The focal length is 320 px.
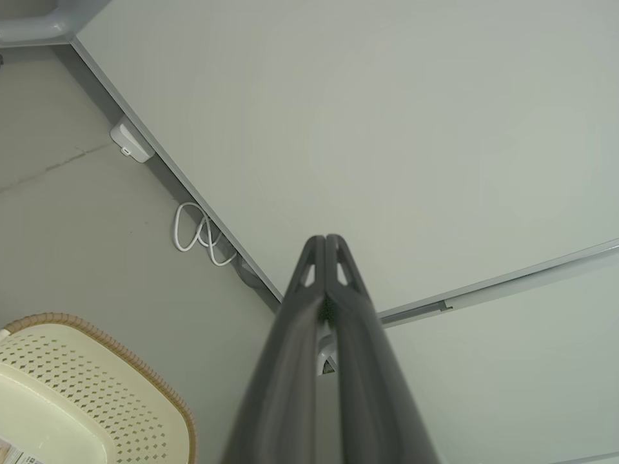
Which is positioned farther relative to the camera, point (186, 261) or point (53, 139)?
point (186, 261)

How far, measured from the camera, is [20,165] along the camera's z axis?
528 mm

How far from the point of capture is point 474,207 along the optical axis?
696 mm

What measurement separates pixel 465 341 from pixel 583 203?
510mm

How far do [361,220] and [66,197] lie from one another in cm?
58.5

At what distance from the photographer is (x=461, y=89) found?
56.8 centimetres

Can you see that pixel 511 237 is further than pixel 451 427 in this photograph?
No

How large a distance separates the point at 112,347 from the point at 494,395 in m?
1.19

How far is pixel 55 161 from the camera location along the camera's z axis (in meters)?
0.58

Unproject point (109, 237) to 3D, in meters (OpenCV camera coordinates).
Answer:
(-0.379, 0.010, 0.624)

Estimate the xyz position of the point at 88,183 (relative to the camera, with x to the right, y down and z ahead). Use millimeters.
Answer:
(-423, -94, 623)

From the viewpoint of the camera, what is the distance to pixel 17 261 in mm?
479

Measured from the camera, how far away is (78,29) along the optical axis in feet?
1.98

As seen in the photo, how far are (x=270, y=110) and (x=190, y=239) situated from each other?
1.245ft

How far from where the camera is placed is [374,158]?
0.67 meters

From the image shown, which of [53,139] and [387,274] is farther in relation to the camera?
[387,274]

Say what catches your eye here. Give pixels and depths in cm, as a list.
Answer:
- basket (114, 361): 41.2 cm

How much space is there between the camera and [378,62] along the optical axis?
0.56 meters
